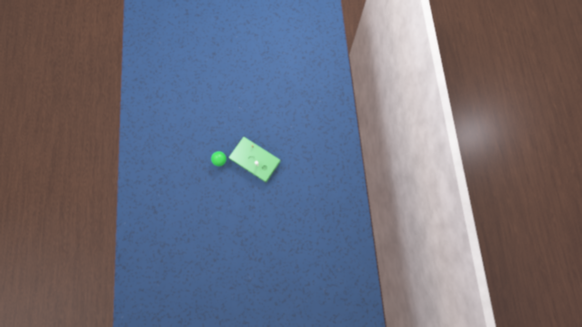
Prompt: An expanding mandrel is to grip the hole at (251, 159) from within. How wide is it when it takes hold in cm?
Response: 2.1

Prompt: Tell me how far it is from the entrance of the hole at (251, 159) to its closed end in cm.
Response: 0.5

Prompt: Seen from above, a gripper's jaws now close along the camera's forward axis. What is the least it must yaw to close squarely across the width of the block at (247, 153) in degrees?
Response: 33

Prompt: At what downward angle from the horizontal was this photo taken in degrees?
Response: 77

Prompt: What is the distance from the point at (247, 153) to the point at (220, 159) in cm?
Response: 8.2

